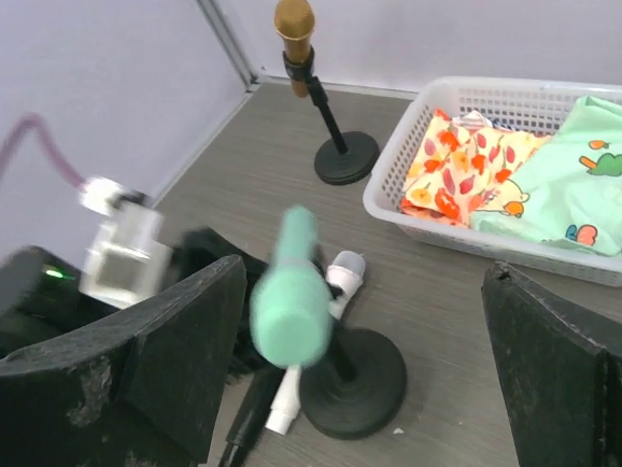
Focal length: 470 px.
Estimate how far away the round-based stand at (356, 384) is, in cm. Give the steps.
True size ≈ 11.4 cm
Edges: (317, 429), (392, 343)
Apparent size = √((392 - 317)² + (429 - 343)²) = 114 px
Distance = focal length × true size / apparent size = 470 × 11.4 / 114 = 47.0 cm
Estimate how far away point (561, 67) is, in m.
0.690
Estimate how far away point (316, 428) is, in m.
0.484
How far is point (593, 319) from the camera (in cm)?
9.5
